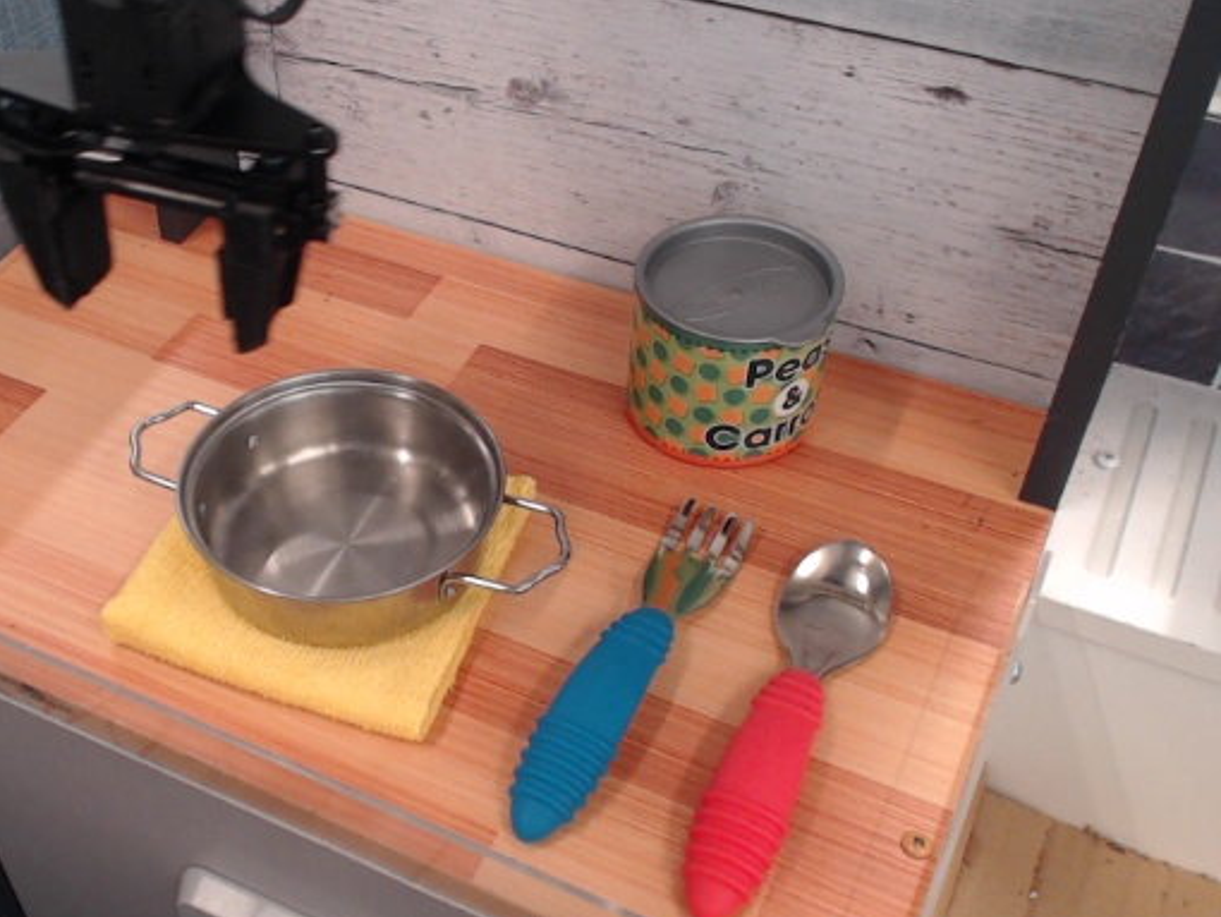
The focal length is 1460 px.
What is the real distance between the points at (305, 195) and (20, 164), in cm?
7.5
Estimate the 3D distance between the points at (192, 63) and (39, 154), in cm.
5.4
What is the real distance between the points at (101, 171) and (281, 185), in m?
0.05
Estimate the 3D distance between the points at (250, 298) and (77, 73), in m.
0.07
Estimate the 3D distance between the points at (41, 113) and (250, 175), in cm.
6.1
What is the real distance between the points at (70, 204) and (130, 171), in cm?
3.2
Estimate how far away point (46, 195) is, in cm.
38.5
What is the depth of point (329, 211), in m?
0.37
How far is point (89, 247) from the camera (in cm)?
41.6
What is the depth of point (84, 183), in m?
0.39
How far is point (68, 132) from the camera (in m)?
0.39
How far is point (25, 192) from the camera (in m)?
0.38
